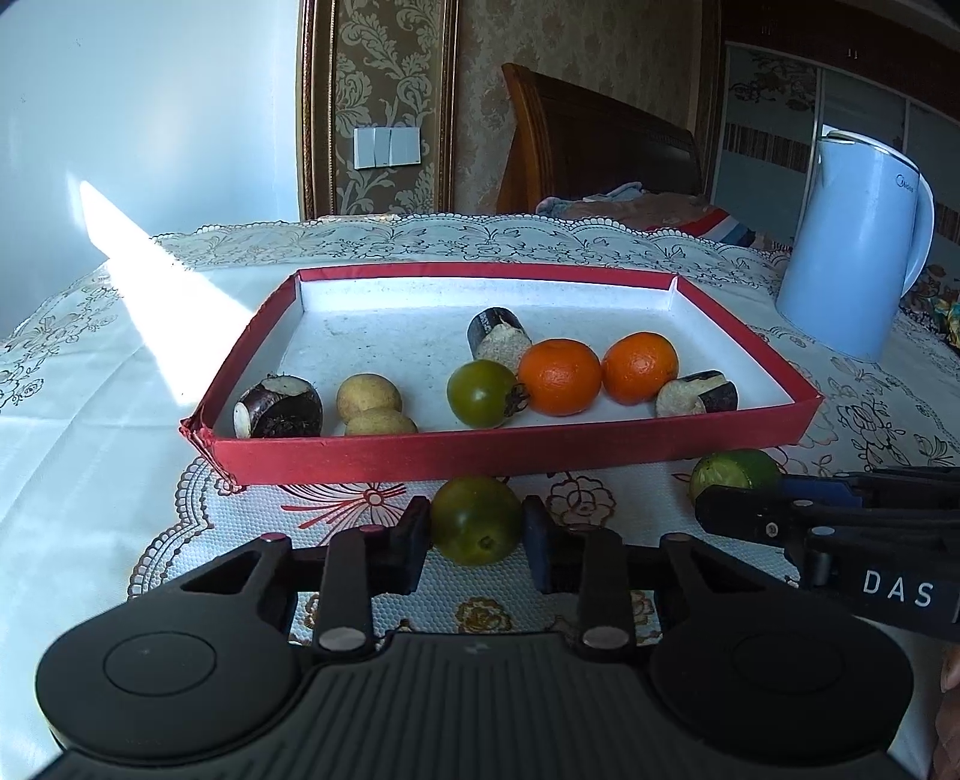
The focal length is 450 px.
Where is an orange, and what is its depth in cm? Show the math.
Position in the image: (641, 364)
Opposite edges: (624, 337), (653, 397)
Span in pixels = √((653 - 624)² + (397 - 337)²) = 67 px
Actual span ≈ 3.5 cm
Distance from the camera = focal length × actual span / span in pixels = 450 × 3.5 / 67 = 23.5 cm
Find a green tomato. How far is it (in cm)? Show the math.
Position in the image: (485, 393)
Opposite edges: (454, 414), (512, 373)
Span in pixels = √((512 - 454)² + (414 - 373)²) = 71 px
Actual span ≈ 3.3 cm
Distance from the camera = focal length × actual span / span in pixels = 450 × 3.3 / 71 = 20.9 cm
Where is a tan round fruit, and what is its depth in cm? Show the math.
Position in the image: (365, 391)
Opposite edges: (336, 402), (397, 389)
Span in pixels = √((397 - 336)² + (402 - 389)²) = 62 px
Actual span ≈ 2.9 cm
Distance from the camera = focal length × actual span / span in pixels = 450 × 2.9 / 62 = 21.0 cm
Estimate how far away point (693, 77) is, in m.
1.94
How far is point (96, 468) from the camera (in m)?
0.17
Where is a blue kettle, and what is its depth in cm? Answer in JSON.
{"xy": [834, 304], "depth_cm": 34.0}
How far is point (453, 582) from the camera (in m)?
0.15
